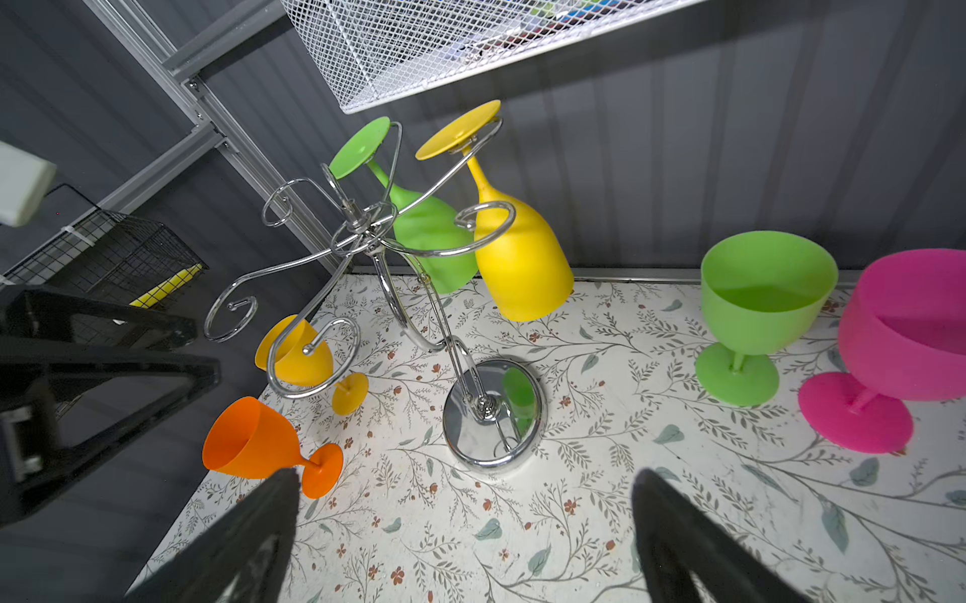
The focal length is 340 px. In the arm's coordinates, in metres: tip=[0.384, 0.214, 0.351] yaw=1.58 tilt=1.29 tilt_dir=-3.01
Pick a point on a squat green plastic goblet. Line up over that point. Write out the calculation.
Squat green plastic goblet: pixel (762, 298)
Spot straight below the gripper: below the image
Offset right in the image ≈ 0.220 m
Offset up in the image ≈ 0.194 m
Image right, in the arm's axes = (cos(yaw), sin(yaw)) = (cos(1.58), sin(1.58)) = (-0.009, 1.000)
Image up, in the arm's axes = (-sin(yaw), cos(yaw)) = (-1.000, -0.009)
Move = offset right · image right + offset up · image up = 0.220 · (-0.009, 1.000) + 0.194 · (-1.000, -0.009) = (-0.196, 0.218) m
New position = tip + move = (0.384, 0.214) + (-0.196, 0.218) = (0.188, 0.432) m
Length of the move = √((-0.196)² + 0.218²) = 0.293 m
Lined up before the move (within 0.02 m)? 0.293 ≥ 0.02, so no
